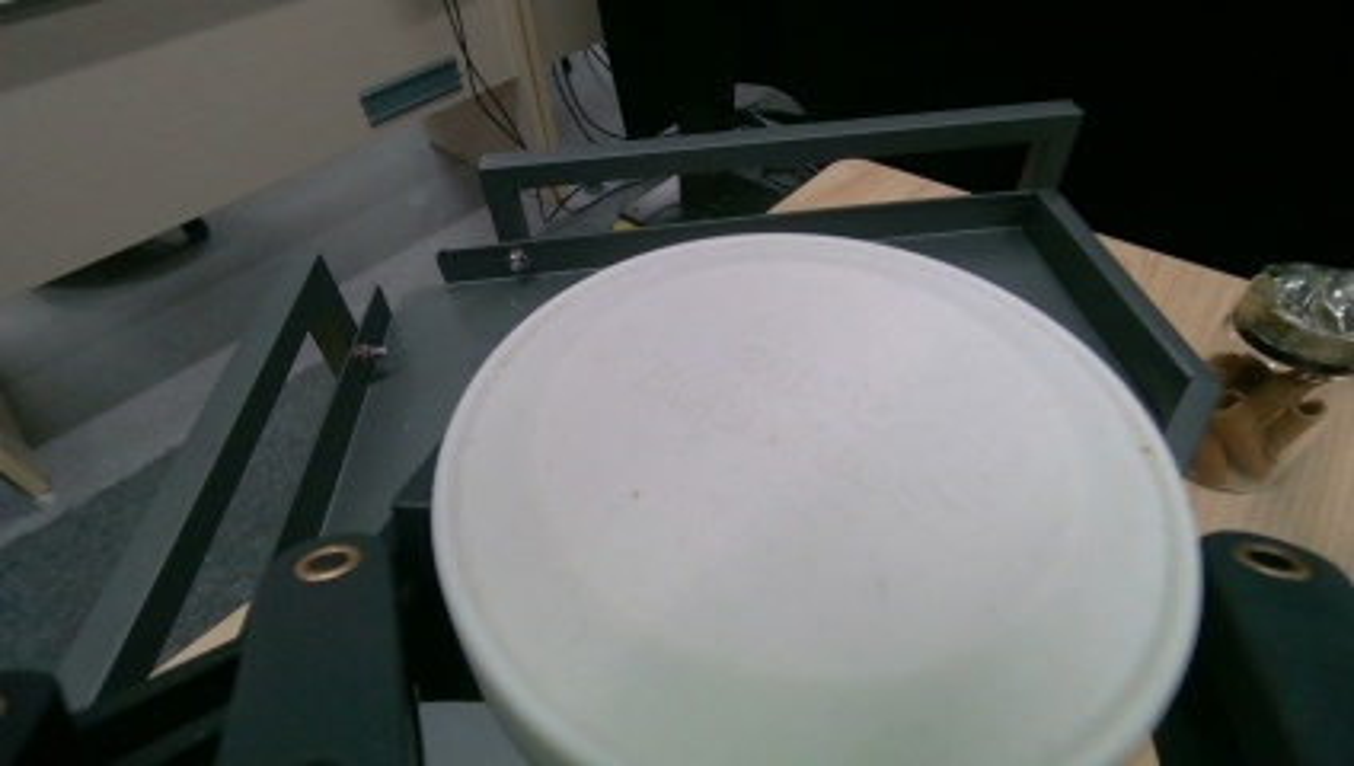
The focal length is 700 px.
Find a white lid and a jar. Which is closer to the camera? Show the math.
White lid: at (815, 540), depth ≈ 6.7 cm
Jar: at (1282, 359), depth ≈ 29.8 cm
Compare the depths: 6.7 < 29.8
Closer: white lid
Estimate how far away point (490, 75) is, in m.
1.444
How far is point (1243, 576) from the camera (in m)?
0.067
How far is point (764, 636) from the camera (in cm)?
6.0
